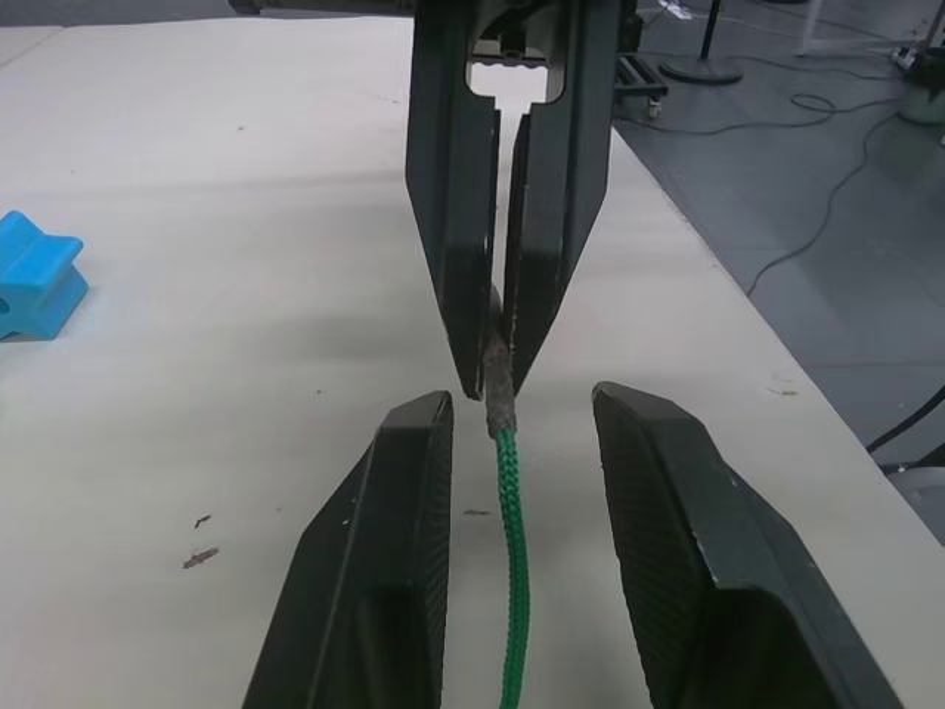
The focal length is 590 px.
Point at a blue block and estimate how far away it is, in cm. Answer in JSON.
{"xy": [40, 281], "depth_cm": 17.4}
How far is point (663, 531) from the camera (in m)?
0.066
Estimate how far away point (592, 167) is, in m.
0.100
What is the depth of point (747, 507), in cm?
6.5
